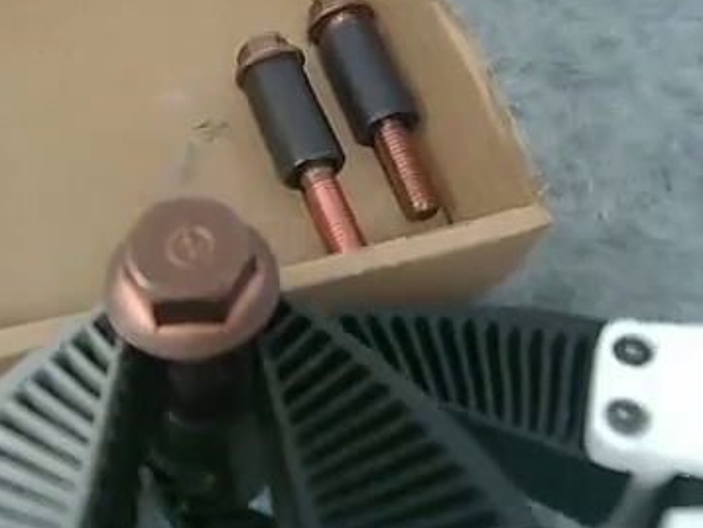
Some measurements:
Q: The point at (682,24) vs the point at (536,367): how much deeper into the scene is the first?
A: 15.9 centimetres
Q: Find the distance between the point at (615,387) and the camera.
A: 13.5 centimetres
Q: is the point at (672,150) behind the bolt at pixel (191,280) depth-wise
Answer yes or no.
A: Yes
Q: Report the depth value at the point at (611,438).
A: 13.2 centimetres
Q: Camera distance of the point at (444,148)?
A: 24.2 centimetres
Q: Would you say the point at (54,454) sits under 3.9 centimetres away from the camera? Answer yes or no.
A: No
